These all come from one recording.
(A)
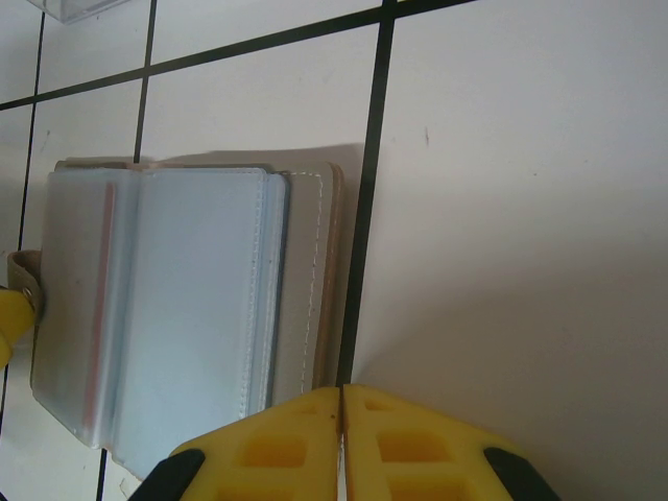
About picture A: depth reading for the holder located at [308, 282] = 9.3 cm.
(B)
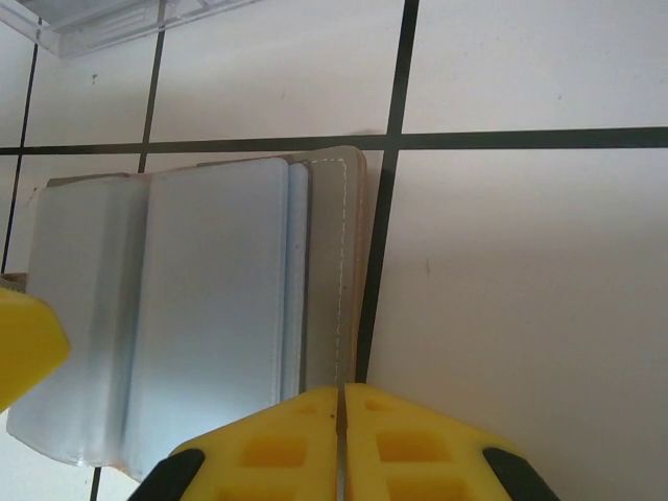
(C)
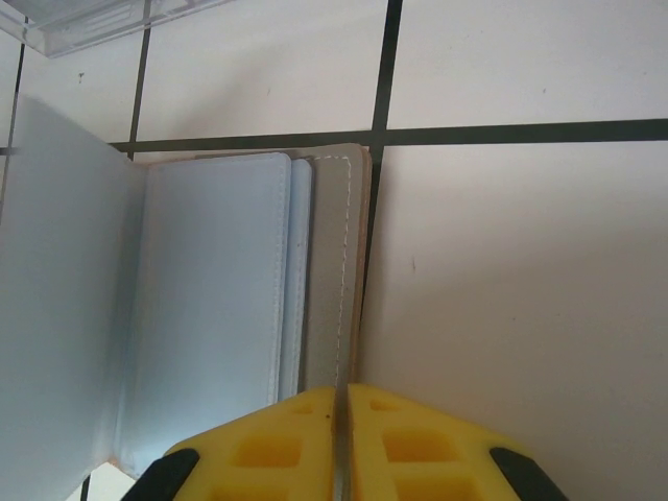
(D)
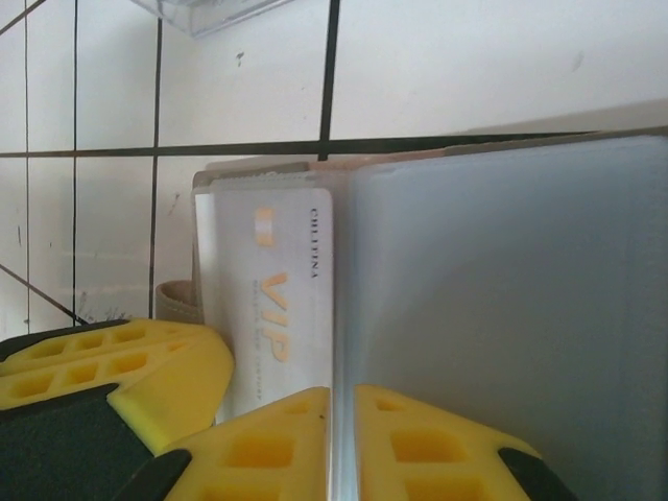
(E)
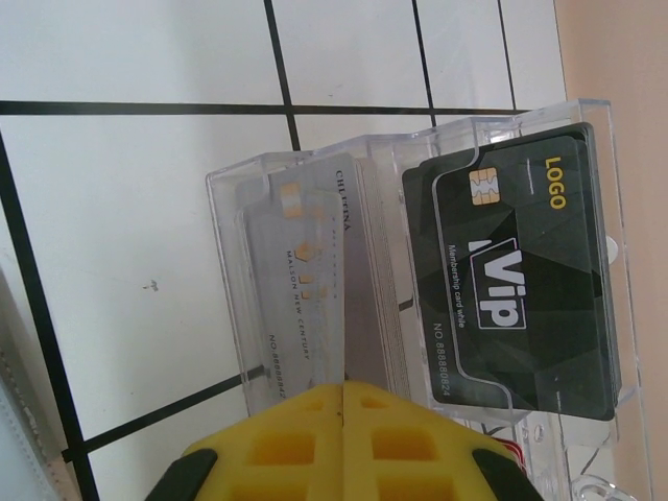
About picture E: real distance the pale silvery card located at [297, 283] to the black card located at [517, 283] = 6.2 cm.
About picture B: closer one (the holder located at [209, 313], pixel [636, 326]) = Pixel [636, 326].
